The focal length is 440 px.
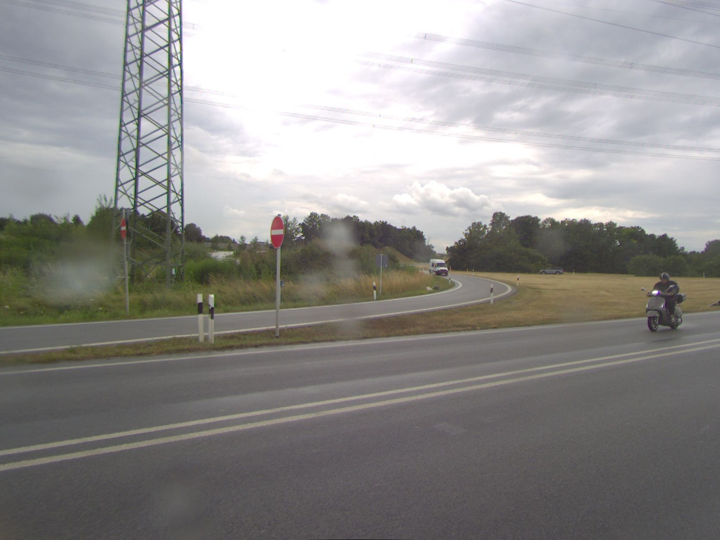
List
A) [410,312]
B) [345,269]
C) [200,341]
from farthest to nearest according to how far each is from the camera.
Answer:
[345,269]
[410,312]
[200,341]

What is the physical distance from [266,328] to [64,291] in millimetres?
12109

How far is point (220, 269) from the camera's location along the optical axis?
31123 millimetres

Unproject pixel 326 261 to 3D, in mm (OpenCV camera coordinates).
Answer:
(-2727, -644, 35996)

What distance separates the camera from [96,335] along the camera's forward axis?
9943 mm

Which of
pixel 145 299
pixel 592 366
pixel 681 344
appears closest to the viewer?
pixel 592 366

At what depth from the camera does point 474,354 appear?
834cm

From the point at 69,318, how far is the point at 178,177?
1384 cm

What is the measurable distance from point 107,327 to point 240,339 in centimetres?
443

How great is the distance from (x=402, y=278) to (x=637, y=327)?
90.8ft

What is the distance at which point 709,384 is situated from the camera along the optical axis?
616 centimetres

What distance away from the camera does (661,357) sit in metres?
8.20

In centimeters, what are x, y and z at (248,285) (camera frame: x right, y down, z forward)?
(-606, 82, 2407)

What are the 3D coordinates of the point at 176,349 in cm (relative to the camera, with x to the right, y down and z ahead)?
(-346, 144, 835)

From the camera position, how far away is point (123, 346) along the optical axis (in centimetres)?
848

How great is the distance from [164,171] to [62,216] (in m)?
45.0

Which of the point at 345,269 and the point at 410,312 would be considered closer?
the point at 410,312

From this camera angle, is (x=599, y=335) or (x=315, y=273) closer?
(x=599, y=335)

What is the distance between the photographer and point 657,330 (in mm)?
12094

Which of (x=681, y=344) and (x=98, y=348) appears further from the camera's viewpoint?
(x=681, y=344)

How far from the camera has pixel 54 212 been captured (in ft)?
190

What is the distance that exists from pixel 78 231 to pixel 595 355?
66.0 metres

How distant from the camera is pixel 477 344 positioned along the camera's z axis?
9306 mm
